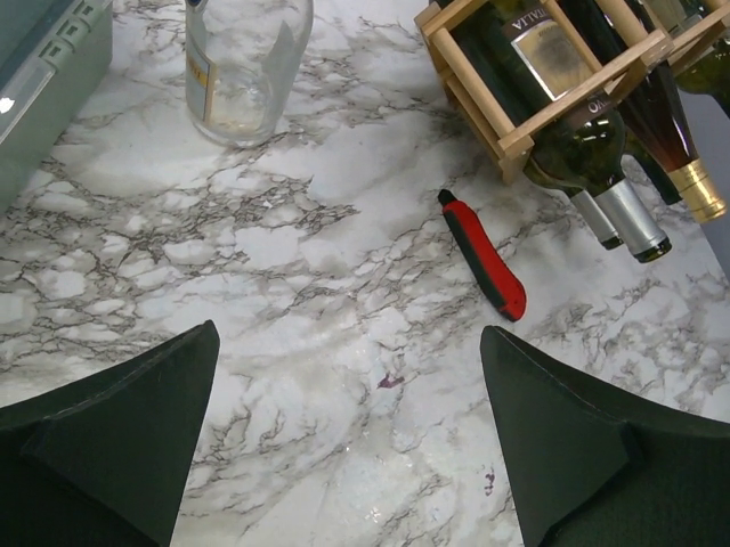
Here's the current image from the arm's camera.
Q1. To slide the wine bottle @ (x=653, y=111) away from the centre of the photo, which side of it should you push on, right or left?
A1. Left.

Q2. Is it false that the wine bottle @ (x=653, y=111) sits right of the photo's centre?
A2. No.

